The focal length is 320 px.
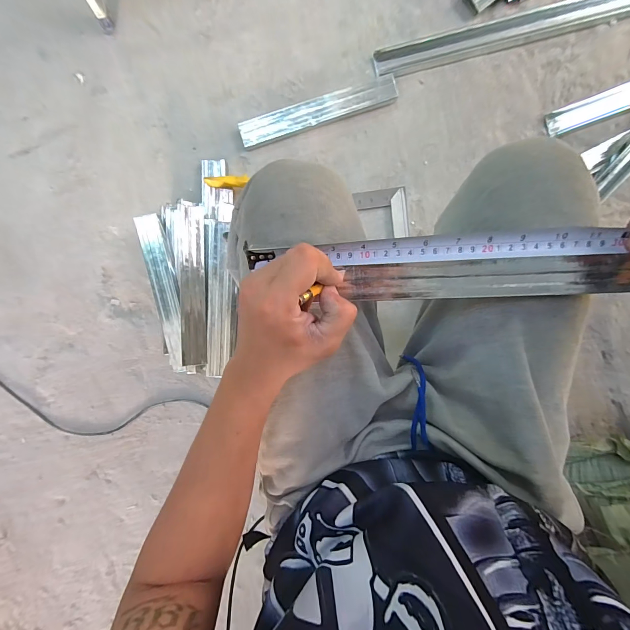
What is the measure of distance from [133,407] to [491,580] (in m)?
0.788

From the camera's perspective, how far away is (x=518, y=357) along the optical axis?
0.298m

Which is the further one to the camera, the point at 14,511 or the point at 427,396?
the point at 14,511

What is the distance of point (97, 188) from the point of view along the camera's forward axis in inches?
28.46

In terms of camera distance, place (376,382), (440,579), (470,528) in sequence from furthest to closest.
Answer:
(376,382) > (470,528) > (440,579)

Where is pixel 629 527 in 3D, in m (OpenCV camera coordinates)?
(0.519, 0.351, 0.529)

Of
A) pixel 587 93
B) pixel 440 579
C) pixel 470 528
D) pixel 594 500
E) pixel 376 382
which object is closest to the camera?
pixel 440 579

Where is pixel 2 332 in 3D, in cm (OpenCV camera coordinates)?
(-74.9, 4.2, 76.7)

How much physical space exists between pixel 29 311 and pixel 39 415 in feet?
0.840

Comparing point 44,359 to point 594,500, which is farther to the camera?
point 44,359

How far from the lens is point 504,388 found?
1.016ft

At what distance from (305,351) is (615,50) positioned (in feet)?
2.999

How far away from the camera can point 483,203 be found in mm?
291

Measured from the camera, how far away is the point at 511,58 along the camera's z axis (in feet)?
2.161

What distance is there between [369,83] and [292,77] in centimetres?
16.4

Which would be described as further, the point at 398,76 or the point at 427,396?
the point at 398,76

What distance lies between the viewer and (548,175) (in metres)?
0.268

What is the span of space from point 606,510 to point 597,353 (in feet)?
1.039

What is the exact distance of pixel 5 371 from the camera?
30.65 inches

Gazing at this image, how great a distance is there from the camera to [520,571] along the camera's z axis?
213 millimetres

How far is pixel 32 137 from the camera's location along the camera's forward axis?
2.338ft

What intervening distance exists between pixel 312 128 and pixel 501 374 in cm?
62.6

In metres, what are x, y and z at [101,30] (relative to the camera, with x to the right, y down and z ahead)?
(-0.448, -0.598, 0.673)
